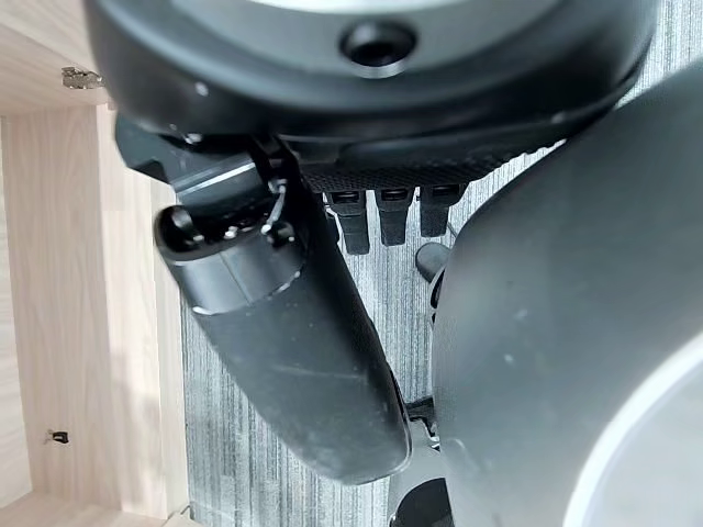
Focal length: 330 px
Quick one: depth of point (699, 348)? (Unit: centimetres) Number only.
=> 5.6
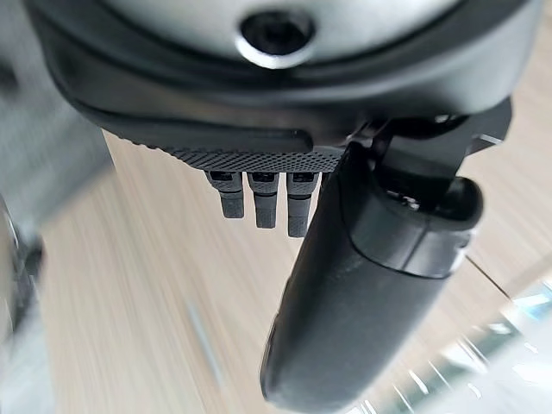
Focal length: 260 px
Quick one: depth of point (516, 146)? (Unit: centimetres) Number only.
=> 39.3
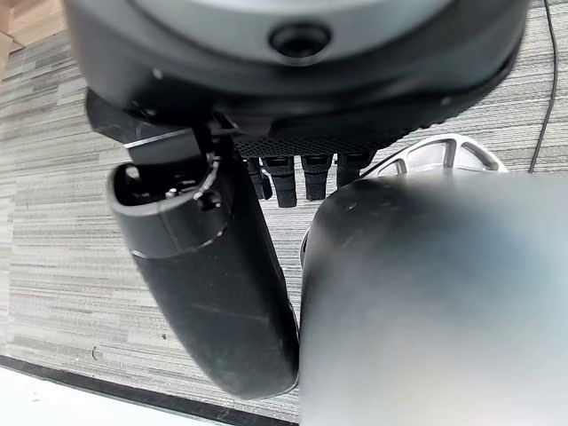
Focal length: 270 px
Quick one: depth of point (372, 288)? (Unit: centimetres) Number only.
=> 6.7
